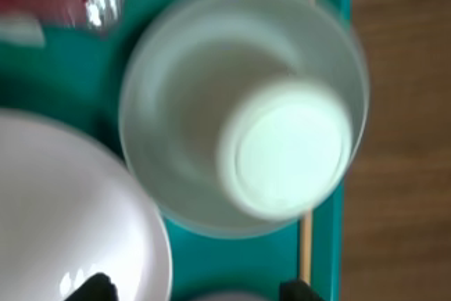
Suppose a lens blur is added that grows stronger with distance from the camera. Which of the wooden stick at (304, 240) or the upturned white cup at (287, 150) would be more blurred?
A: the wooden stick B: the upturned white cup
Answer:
A
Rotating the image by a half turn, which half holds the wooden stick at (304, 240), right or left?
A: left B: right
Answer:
A
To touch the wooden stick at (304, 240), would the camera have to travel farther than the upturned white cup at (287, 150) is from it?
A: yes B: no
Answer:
A
